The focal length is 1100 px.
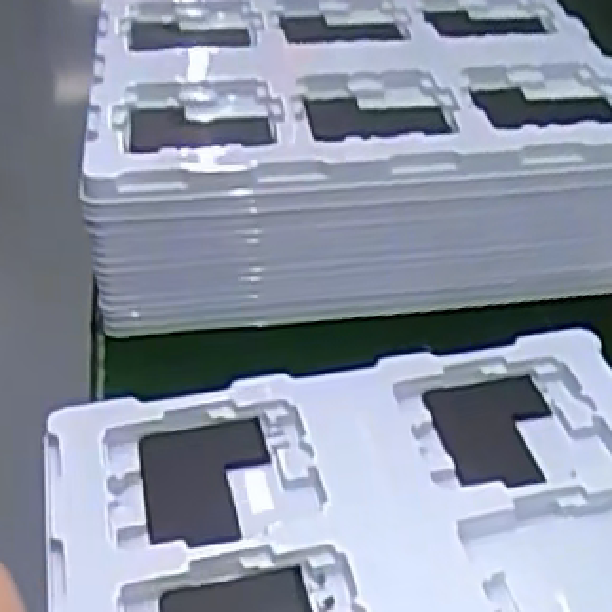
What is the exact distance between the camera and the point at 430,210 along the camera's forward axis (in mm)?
577

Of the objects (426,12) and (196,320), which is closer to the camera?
(196,320)

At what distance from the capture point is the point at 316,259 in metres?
0.59

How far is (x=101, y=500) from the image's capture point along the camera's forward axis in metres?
0.48

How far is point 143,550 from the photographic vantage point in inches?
17.95

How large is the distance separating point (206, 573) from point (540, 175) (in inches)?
10.70

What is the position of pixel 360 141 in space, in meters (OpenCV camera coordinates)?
(0.029, -0.087, 0.577)

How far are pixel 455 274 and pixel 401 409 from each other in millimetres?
103

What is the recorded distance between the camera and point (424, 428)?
1.699 feet

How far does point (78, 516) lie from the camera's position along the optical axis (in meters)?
0.47

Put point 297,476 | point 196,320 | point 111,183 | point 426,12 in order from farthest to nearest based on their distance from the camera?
point 426,12, point 196,320, point 111,183, point 297,476

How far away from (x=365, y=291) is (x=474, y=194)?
81mm

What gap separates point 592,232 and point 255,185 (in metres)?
0.19

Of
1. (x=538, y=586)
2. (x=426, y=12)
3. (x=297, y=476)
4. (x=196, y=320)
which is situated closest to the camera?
(x=538, y=586)

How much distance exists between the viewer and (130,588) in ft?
1.45

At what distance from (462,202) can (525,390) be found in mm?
105

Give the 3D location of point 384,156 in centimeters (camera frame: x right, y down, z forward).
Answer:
(4.1, -7.8, 57.1)

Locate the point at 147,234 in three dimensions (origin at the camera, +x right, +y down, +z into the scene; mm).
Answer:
(-81, -37, 570)

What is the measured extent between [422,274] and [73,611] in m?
0.27

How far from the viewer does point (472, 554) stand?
0.45 meters

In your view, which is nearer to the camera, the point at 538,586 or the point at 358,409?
the point at 538,586

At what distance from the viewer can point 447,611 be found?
41.8cm

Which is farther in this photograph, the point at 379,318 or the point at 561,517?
the point at 379,318
